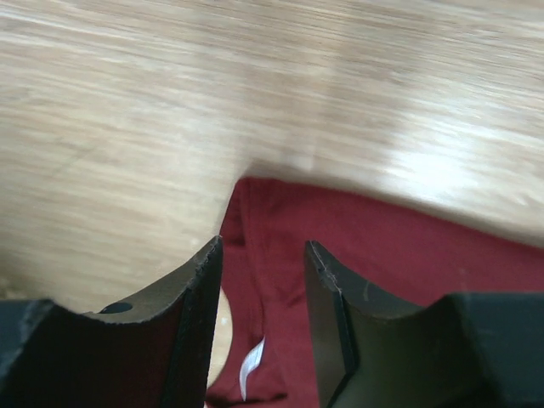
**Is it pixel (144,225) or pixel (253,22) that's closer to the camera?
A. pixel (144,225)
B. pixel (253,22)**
B.

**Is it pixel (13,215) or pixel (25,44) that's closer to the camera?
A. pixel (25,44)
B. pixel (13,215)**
A.

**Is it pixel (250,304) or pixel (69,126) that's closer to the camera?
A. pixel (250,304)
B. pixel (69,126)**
B.

